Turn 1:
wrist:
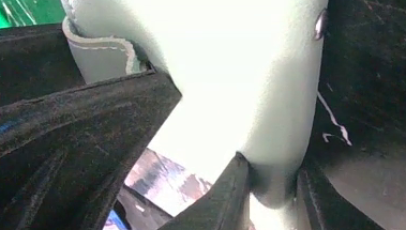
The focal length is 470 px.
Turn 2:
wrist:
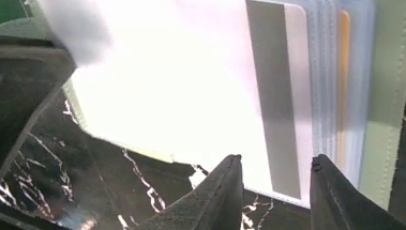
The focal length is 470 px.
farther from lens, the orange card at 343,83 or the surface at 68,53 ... the surface at 68,53
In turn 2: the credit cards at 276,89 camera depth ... 0.163 m
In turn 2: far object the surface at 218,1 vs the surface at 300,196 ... the surface at 300,196
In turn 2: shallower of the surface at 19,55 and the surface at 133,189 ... the surface at 19,55
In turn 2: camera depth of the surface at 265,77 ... 0.163 m
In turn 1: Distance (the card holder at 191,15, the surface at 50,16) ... 0.150 m
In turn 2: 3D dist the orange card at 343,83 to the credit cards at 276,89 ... 0.026 m
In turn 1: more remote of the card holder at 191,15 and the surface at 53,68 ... the surface at 53,68
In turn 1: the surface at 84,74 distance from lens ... 0.152 m
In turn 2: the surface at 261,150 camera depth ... 0.186 m
